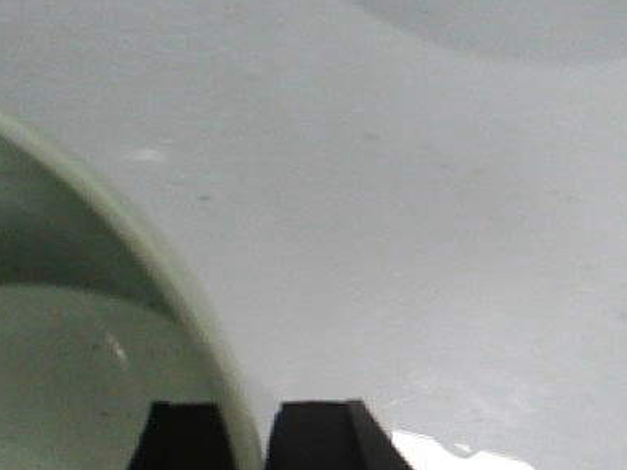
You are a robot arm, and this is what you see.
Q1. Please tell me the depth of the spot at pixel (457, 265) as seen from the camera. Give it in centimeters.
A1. approx. 19.9 centimetres

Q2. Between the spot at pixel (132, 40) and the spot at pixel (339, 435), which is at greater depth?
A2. the spot at pixel (132, 40)

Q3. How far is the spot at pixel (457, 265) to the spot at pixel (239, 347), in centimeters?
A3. approx. 5.8 centimetres

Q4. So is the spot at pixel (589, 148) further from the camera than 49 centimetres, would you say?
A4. no

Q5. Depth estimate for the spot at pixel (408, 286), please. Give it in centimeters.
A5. approx. 20.0 centimetres

